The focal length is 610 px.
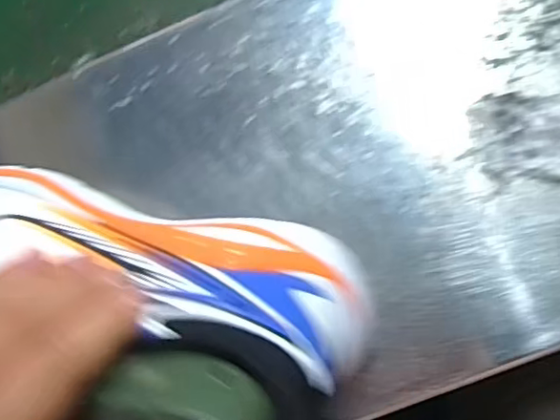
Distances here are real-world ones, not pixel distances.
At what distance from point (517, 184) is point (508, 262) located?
4.0 cm

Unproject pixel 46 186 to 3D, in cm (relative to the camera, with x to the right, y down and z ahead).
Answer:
(-10.7, -1.0, 29.3)

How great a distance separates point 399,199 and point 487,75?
0.077 meters

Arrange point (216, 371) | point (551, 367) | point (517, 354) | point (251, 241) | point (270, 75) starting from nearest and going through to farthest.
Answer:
point (216, 371), point (251, 241), point (517, 354), point (270, 75), point (551, 367)

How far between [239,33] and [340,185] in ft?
0.326

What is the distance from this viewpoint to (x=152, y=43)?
348 mm

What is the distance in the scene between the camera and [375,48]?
322 mm

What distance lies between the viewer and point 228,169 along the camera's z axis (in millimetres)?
334

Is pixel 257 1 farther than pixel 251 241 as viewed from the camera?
Yes

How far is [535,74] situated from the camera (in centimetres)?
30.1

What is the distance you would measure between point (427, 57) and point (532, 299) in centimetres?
13.7

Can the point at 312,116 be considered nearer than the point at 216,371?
No

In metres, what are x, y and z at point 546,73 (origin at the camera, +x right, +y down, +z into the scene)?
(0.134, -0.068, 0.300)

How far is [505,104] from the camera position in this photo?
11.85 inches

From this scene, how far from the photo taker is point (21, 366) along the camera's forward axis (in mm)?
191

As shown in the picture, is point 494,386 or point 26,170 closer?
point 26,170

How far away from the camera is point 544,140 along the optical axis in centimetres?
29.1

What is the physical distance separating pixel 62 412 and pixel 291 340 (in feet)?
0.267

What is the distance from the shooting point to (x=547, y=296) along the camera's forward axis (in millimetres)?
302

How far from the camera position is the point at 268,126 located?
33.1cm

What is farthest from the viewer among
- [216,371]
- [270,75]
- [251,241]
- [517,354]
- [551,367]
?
[551,367]

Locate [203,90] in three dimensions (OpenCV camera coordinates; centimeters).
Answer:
(-4.0, -6.4, 34.0)
